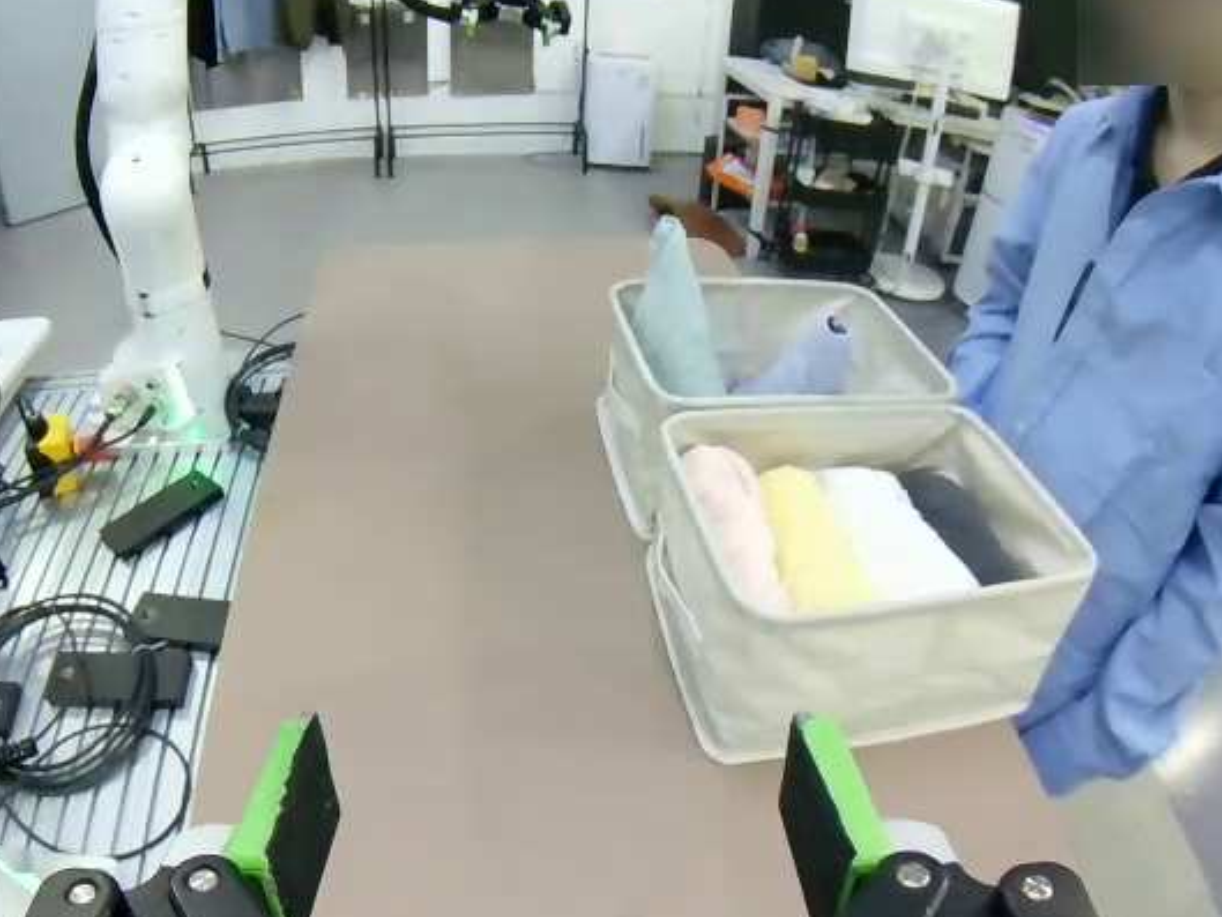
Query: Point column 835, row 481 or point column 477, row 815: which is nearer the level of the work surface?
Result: point column 477, row 815
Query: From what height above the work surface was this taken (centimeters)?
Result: 48.4
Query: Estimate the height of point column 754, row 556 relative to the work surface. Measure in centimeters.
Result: 9.3
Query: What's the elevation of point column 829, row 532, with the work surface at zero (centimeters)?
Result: 8.4
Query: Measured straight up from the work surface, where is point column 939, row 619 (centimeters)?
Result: 12.9
